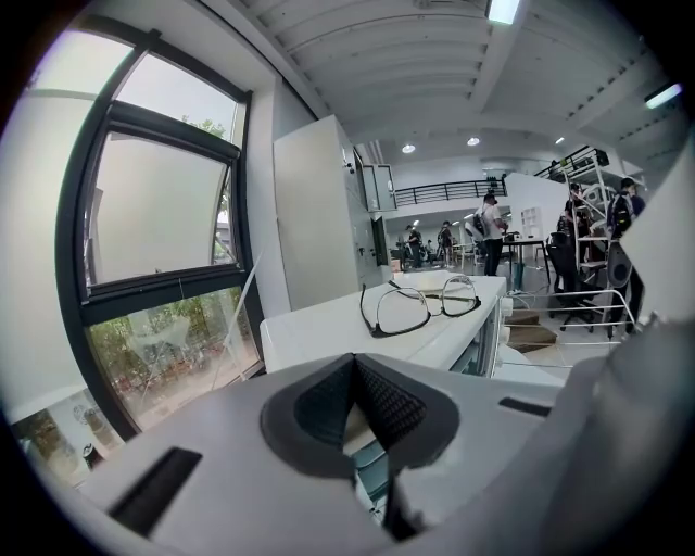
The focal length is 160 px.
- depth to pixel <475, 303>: 17.0 centimeters
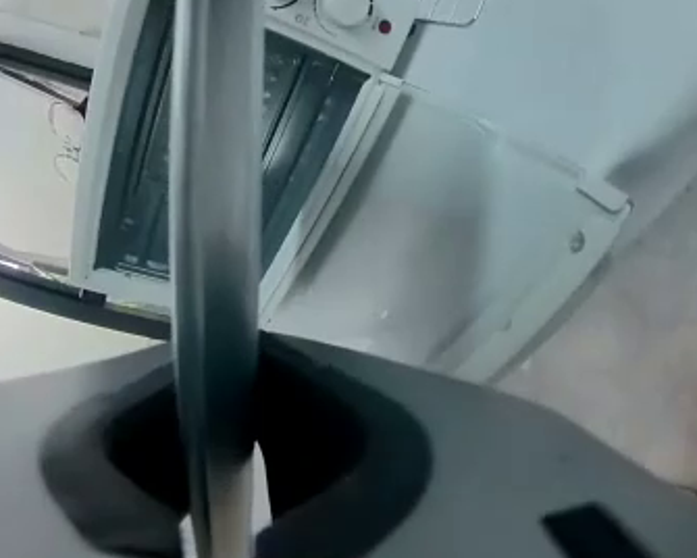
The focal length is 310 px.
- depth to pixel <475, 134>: 21.5 centimeters
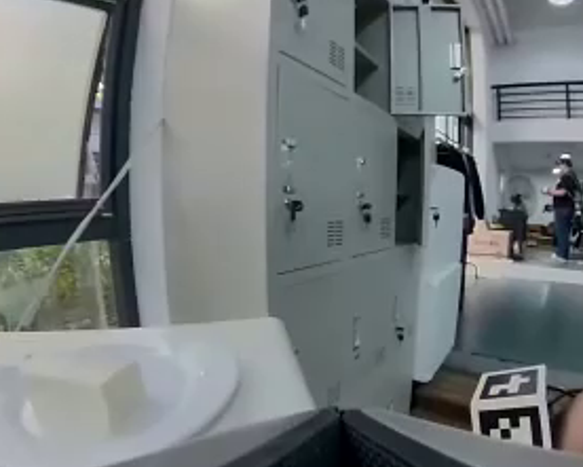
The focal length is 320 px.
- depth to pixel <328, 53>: 71.6 centimeters
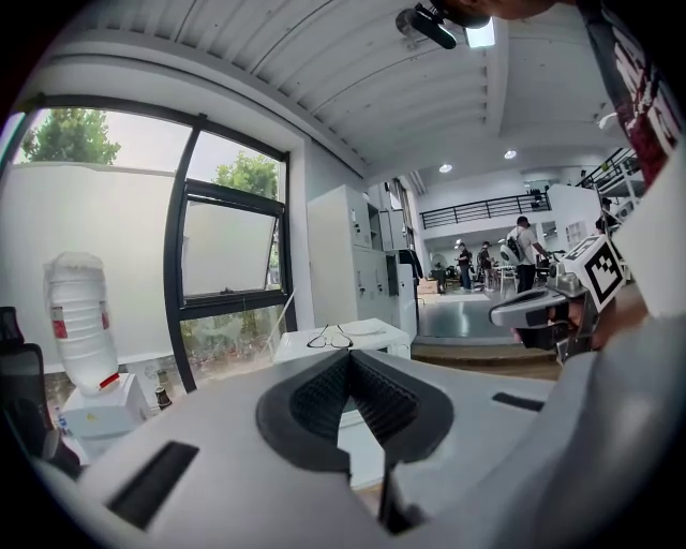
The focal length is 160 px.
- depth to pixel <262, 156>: 133.4 centimeters
